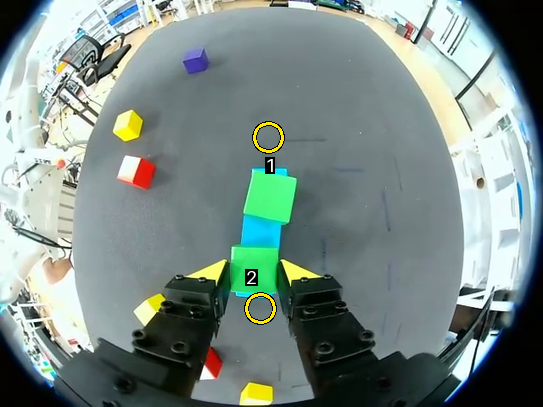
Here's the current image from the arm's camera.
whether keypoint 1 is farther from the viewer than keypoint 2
yep

